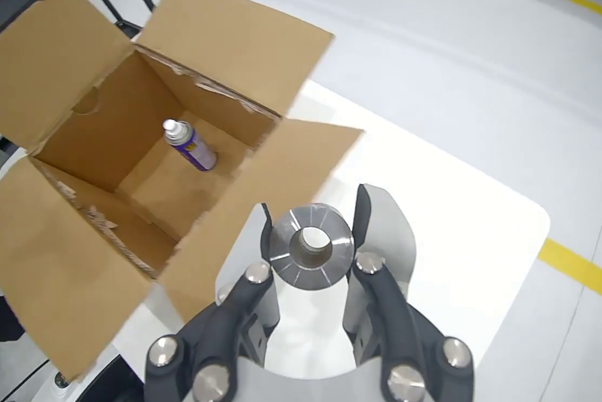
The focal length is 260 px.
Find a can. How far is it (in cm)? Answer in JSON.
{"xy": [180, 133], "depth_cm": 38.8}
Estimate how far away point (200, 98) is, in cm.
41.7
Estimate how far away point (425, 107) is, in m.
1.197
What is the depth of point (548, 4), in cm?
142.4
